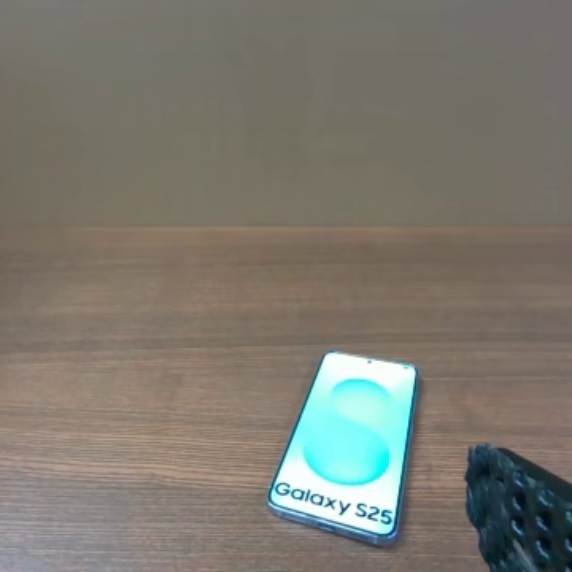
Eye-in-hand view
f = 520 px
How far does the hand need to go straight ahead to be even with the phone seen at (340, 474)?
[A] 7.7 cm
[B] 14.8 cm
B
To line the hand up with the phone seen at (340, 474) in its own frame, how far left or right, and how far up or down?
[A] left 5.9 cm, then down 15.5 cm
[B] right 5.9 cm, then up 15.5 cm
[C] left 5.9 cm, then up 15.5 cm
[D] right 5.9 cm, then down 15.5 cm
D
